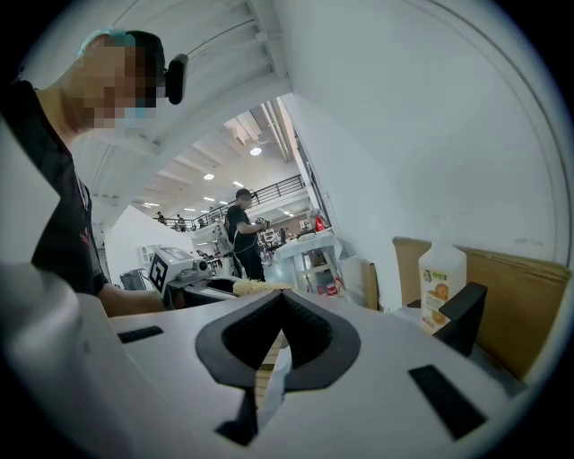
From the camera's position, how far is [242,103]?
1238 millimetres

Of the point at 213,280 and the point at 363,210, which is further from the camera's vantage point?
the point at 363,210

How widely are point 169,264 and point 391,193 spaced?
0.717 metres

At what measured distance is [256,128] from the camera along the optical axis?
184.93 inches

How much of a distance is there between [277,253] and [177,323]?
1.364m

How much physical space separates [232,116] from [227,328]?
6.352ft

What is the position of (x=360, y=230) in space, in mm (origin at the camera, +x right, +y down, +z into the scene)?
(603, 50, 1008)

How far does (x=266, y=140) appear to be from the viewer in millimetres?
5351

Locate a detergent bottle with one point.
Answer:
[439, 284]

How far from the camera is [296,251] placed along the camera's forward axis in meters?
1.351

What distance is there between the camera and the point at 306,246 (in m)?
1.336

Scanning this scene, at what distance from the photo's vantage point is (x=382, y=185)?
521 mm

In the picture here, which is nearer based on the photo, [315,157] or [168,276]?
[168,276]

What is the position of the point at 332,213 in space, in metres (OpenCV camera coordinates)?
(0.711, -0.165, 1.979)

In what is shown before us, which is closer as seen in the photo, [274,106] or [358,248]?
[358,248]

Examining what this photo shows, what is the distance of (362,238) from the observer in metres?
0.989

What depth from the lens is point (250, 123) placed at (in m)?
4.353

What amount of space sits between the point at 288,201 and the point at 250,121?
12.357 ft

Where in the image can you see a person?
[240,236]
